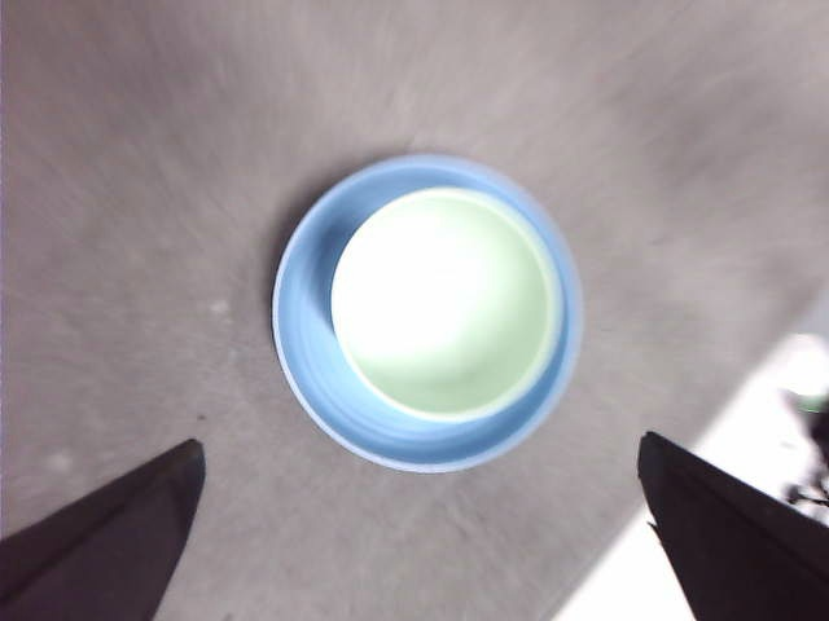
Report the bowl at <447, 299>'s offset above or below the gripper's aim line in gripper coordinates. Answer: Shift 2.4 inches down.
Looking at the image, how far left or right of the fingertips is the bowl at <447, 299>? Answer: Just about 0.6 inches to the right.
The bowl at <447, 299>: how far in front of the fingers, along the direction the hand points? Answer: Around 10.7 inches to go.
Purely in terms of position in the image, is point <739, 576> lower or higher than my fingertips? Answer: In the image, point <739, 576> appears lower than the fingertips.
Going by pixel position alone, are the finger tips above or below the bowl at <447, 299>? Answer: In the picture, the finger tips are below the bowl at <447, 299>.
